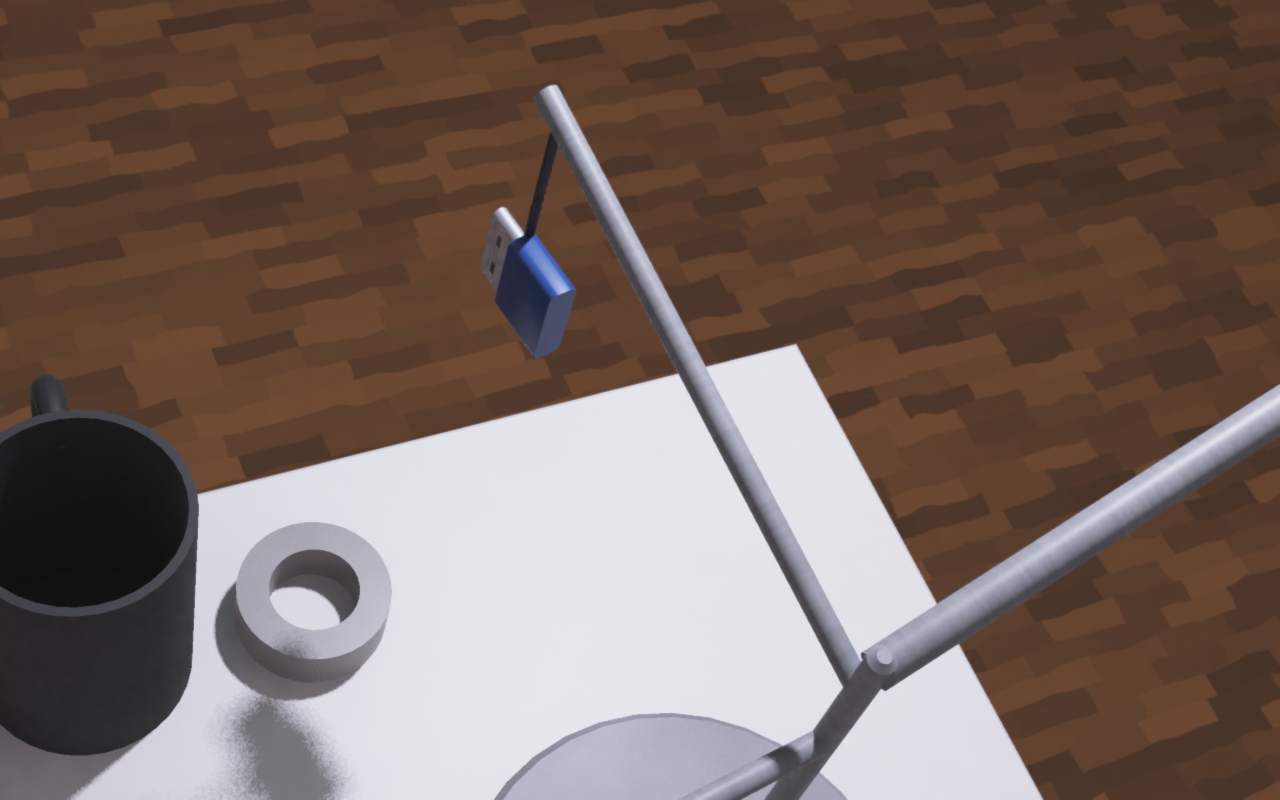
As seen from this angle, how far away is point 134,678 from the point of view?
0.606m

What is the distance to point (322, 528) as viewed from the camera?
68.6 cm

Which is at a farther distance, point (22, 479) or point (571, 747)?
point (571, 747)

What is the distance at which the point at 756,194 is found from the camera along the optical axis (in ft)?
6.582

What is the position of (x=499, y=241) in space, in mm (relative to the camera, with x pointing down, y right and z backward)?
(-46, -41, -556)

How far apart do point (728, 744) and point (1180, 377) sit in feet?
4.675

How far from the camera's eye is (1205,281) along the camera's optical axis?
81.71 inches

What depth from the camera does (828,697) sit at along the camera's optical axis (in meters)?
0.714

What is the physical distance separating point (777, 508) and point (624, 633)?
232 mm

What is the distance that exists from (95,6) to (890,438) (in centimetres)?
92.5

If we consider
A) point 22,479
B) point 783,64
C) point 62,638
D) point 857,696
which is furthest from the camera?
point 783,64

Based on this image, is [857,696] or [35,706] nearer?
[857,696]

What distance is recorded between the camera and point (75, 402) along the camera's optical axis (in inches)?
66.79

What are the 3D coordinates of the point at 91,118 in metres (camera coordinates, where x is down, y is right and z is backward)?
(-0.278, -0.541, -1.875)

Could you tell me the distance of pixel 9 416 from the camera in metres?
1.675

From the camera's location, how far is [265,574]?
2.202 ft

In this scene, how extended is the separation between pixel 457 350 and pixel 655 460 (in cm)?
107.7
